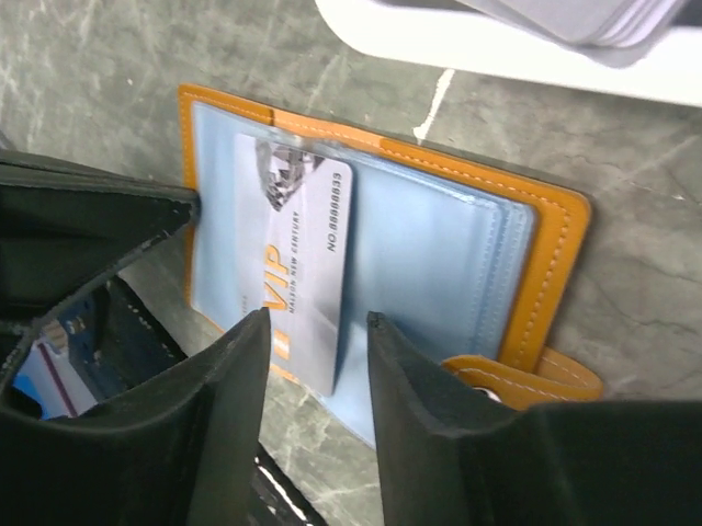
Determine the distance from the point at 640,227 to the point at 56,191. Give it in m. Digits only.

0.189

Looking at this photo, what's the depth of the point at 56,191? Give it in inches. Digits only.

6.9

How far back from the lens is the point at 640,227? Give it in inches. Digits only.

4.2

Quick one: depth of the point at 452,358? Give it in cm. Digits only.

13.5

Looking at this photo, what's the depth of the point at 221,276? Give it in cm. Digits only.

20.6

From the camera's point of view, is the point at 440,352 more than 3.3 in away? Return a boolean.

true

